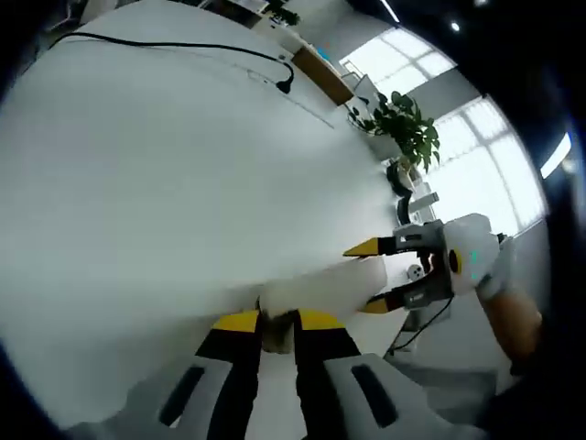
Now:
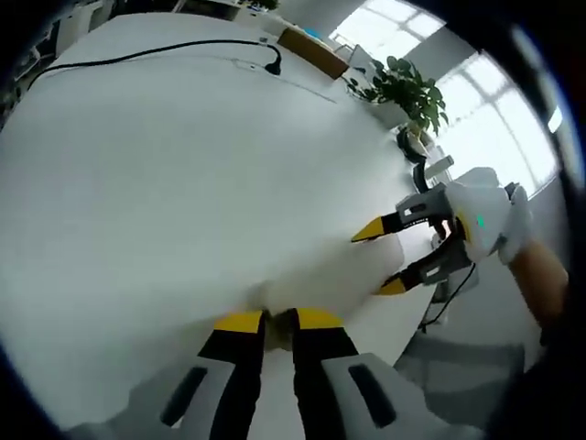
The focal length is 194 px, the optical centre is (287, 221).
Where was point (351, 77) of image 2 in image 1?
[353, 106]
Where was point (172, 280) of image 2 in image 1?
[170, 275]
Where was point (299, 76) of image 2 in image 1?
[305, 97]
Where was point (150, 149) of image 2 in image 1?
[163, 142]
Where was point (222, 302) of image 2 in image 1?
[215, 302]
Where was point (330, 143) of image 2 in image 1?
[326, 167]
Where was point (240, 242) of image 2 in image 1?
[238, 247]
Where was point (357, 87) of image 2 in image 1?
[357, 116]
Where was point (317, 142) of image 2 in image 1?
[314, 165]
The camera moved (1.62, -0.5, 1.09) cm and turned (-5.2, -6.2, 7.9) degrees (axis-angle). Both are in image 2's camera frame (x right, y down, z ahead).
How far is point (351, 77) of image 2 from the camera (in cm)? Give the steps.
In image 1: (353, 106)
Lens distortion: too large to triangulate
Depth by eye: about 60.5 cm
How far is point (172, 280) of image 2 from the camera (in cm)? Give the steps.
In image 1: (170, 275)
Lens distortion: too large to triangulate
Depth by eye: about 11.0 cm
